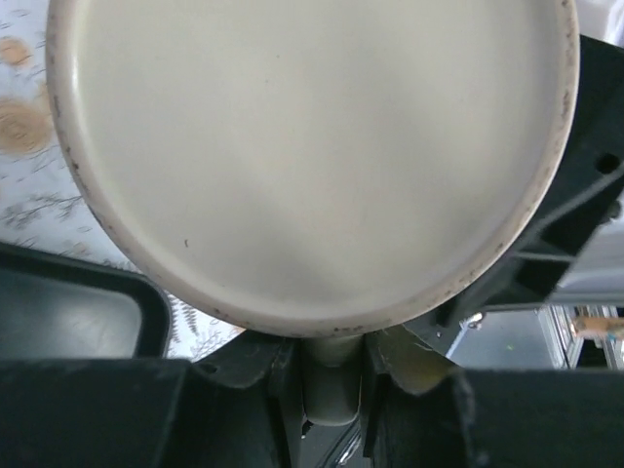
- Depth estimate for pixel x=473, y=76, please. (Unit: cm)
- 8.3 cm.
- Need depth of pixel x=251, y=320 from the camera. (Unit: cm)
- 8.5 cm.
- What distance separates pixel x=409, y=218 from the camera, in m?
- 0.083 m.
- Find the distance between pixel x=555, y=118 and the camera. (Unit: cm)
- 8.2 cm.
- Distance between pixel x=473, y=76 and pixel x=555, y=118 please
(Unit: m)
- 0.019 m.
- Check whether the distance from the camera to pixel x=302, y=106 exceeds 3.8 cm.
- Yes.
